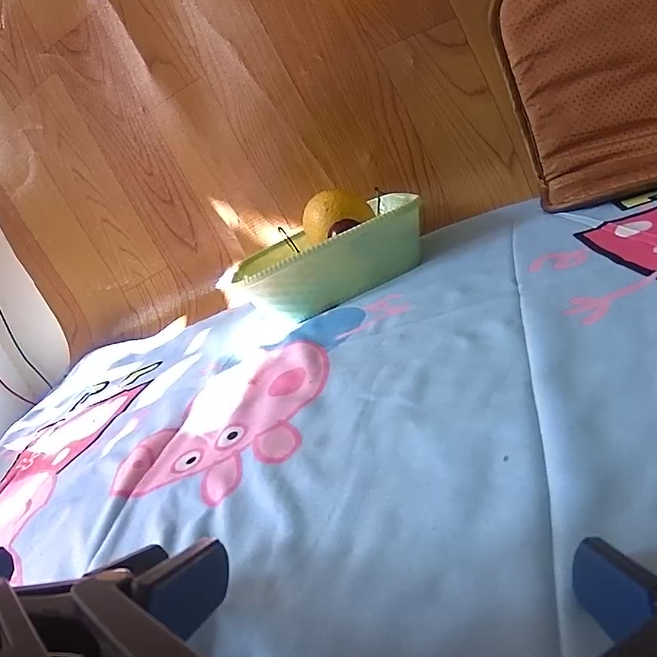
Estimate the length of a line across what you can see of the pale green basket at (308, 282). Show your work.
True size ≈ 15.3 cm
Edges: (248, 300), (419, 220)
Size in pixels = sqrt((419 - 248)^2 + (300 - 220)^2) = 189 px
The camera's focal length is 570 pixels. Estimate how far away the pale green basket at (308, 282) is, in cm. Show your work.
Depth = focal length * true size / size in pixels = 570 * 15.3 / 189 = 46.1 cm
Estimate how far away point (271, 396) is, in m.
0.346
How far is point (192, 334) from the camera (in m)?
0.587
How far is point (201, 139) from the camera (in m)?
0.563
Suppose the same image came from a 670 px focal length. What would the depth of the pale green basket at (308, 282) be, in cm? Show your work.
Depth = focal length * true size / size in pixels = 670 * 15.3 / 189 = 54.2 cm
